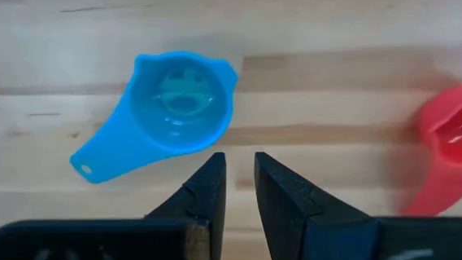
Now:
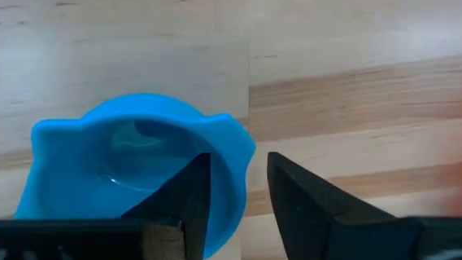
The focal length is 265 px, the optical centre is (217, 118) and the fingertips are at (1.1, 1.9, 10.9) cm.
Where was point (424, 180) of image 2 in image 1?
[364, 134]
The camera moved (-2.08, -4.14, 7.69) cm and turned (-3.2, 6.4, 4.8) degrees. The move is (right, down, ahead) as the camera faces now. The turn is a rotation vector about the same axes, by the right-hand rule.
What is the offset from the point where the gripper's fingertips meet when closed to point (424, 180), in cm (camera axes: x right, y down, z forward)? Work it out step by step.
Match in image 1: (364, 134)
Lens distortion: small
Without the rotation = (364, 134) rotated by (3.2, -6.4, -4.8) degrees = (328, 108)
Shift in x = 328 - 424 = -96 px
Pixels from centre = 328 - 217 = 111 px
Depth = (focal length · move right - pixels from centre · move ahead) / shift = (265 · (-2.08) - 111 · 7.69) / (-96) = (-551.2 - 853.59) / (-96) = -1404.79 / (-96) = 14.6 cm
Right of the camera ≈ 11.6 cm
Down from the camera ≈ 3.5 cm
From the fingertips = (right, down, depth) - fingertips = (11.6, 3.5, 14.6) - (1.1, 1.9, 10.9) = (10.5, 1.6, 3.7) cm
If I closed now, would that point be between the fingertips? no
